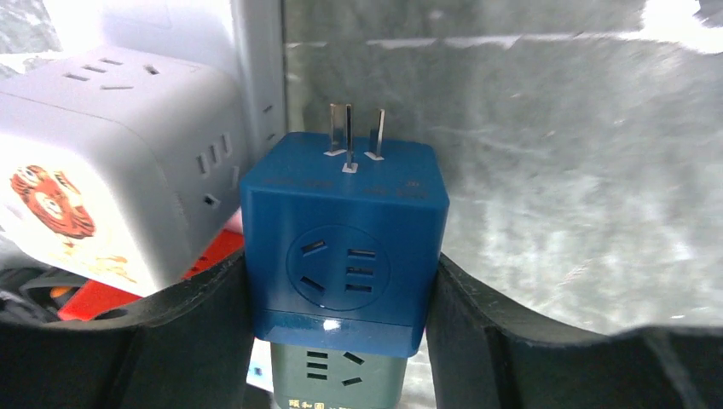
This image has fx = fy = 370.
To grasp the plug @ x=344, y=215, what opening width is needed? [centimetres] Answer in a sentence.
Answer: It's about 6.0 cm across.
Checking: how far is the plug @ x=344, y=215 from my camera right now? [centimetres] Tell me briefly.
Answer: Looks like 10.7 cm.
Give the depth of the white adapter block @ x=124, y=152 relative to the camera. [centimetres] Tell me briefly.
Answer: About 8.7 cm.
